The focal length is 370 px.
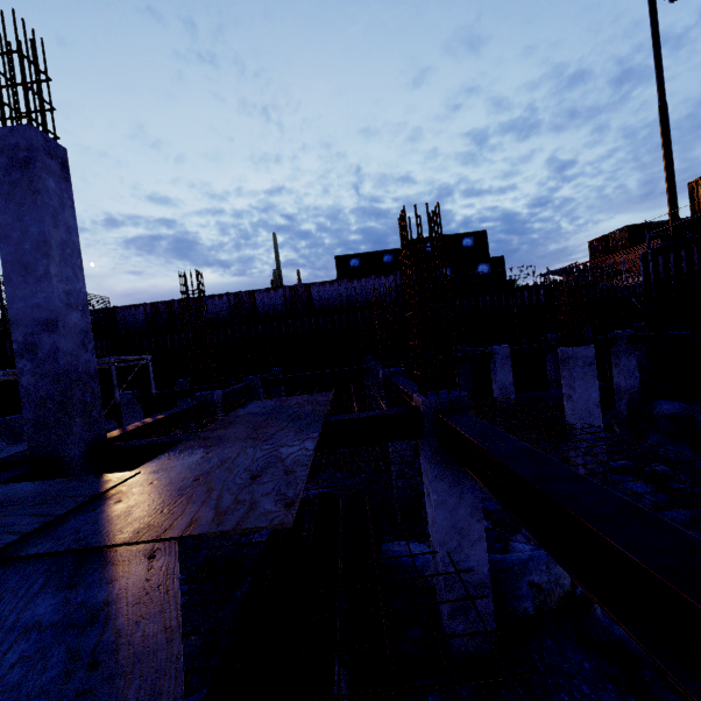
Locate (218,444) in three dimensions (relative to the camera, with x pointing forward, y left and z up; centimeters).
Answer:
(408, 146, -104)

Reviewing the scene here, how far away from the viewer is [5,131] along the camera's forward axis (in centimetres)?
458

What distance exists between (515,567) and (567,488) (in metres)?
4.34

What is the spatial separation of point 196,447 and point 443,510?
311cm

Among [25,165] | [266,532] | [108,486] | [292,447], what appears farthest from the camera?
[266,532]

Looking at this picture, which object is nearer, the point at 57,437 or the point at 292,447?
the point at 292,447

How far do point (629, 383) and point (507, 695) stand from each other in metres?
14.2

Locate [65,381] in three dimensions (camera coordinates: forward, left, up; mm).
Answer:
(4637, 3584, -394)

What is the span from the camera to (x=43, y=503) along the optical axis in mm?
2658

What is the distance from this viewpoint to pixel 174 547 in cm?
191

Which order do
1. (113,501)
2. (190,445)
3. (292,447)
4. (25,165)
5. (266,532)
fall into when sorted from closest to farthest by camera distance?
(113,501) < (292,447) < (190,445) < (25,165) < (266,532)

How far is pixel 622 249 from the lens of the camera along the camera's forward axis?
34.9 m

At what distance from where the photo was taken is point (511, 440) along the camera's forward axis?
3101 mm

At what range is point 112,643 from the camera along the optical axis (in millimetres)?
1286

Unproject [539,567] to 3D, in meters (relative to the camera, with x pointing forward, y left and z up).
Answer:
(5.51, -2.78, -3.21)

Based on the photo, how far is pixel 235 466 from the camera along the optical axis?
3.17 meters

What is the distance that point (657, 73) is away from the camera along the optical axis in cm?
1550

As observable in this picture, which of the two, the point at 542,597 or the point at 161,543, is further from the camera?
the point at 542,597

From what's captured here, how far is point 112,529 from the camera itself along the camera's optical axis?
7.17ft

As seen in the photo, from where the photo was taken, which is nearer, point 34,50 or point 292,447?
point 292,447

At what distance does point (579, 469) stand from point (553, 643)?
6054 millimetres

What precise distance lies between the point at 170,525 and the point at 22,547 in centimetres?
82

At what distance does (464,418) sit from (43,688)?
3.68 m
